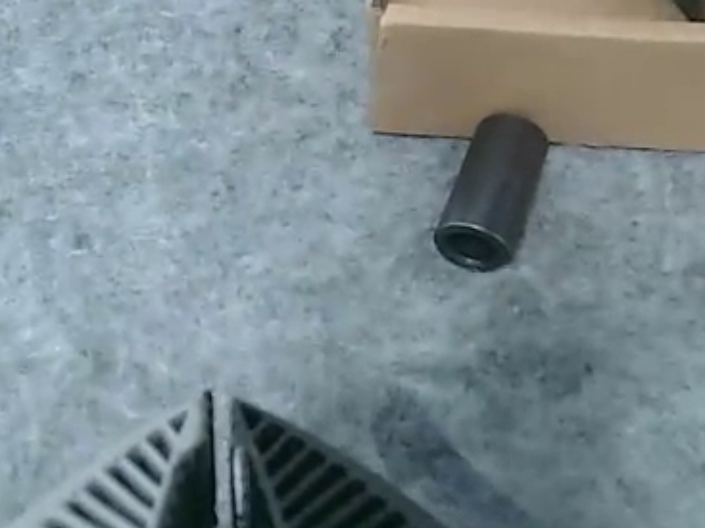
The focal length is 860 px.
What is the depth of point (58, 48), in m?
0.225
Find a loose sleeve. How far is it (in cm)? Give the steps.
Location: (492, 191)
Edges: (465, 267), (524, 119)
Size in the image = sqrt((524 - 465)^2 + (267 - 119)^2) = 159 px
Actual size ≈ 3.8 cm
Distance = focal length * actual size / size in the image = 860 * 3.8 / 159 = 20.6 cm
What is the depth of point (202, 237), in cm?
20.0
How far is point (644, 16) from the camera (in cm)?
23.3
